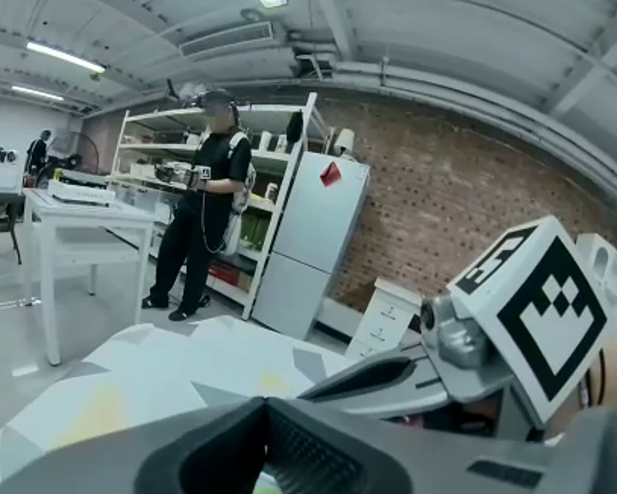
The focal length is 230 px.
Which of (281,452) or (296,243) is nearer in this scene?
(281,452)

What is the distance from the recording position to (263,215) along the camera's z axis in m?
2.136

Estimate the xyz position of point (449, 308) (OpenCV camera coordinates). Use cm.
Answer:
(9.0, 3.6, 13.5)

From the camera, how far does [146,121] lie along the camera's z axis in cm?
267.1

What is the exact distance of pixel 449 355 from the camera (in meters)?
0.111

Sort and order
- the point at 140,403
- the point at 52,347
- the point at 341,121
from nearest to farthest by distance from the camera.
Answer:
the point at 140,403, the point at 52,347, the point at 341,121

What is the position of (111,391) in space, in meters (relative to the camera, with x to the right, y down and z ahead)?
(-0.204, 0.150, 0.153)

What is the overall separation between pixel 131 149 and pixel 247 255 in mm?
2802

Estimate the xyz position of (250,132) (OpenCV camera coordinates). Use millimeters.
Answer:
(-628, -1368, 2551)

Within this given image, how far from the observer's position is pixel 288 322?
72.74 inches

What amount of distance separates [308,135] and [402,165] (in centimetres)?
95.7

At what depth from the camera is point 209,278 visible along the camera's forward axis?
216.0cm

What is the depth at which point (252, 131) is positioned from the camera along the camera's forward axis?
8.108ft

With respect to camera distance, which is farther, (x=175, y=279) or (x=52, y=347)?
(x=175, y=279)

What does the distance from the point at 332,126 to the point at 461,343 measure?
2662 millimetres

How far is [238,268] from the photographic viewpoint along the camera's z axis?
2363mm

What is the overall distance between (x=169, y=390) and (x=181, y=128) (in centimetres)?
358.0

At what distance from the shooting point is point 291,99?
2540mm

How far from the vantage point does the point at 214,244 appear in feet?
5.076

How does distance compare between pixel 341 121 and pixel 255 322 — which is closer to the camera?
pixel 255 322

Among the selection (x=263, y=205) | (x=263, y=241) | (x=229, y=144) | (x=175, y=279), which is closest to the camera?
(x=229, y=144)

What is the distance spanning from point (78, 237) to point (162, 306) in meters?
0.903

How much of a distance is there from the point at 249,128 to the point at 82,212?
6.937 feet
